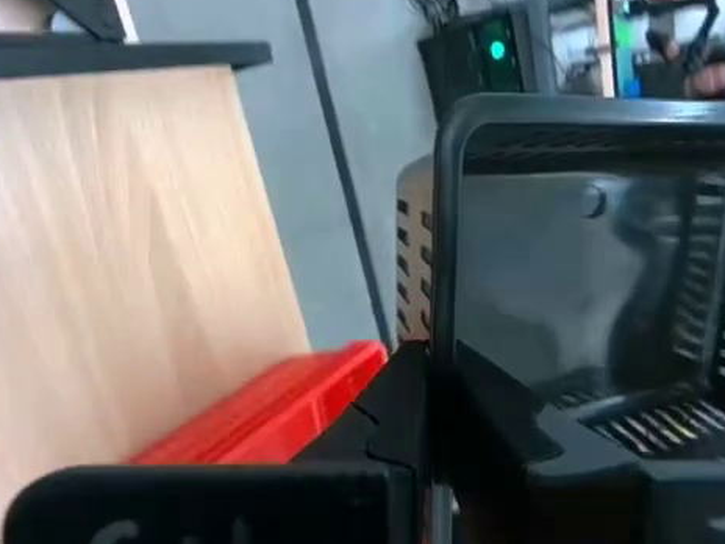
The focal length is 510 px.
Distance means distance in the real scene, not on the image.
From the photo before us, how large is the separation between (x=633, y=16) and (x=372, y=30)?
1.256 meters

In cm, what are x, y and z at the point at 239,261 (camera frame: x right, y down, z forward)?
(-7.5, -0.6, 31.4)

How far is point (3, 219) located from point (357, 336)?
1885mm

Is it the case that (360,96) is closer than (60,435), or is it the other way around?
(60,435)

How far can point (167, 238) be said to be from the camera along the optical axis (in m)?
0.273

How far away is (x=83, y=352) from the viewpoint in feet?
0.778

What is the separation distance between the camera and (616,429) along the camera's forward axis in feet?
0.573

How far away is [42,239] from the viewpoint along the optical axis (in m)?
0.225

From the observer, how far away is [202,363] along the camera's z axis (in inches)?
11.42

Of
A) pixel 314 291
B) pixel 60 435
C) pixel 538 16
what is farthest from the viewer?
pixel 538 16

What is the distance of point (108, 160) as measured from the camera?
24.8 centimetres

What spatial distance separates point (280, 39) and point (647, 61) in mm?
1810

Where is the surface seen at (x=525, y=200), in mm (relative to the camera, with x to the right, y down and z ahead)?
(52, -23, 159)

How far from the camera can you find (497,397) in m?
0.075

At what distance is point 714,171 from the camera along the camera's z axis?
0.175 metres

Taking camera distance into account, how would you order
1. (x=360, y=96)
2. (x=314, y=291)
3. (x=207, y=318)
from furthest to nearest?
1. (x=360, y=96)
2. (x=314, y=291)
3. (x=207, y=318)

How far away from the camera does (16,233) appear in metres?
0.217

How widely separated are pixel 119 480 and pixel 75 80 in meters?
0.253

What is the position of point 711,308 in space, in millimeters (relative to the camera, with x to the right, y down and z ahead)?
(132, 14, 184)

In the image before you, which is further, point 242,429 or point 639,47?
point 639,47

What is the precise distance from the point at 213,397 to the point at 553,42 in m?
2.808

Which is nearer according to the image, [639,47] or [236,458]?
[236,458]

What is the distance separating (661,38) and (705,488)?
2.960 m
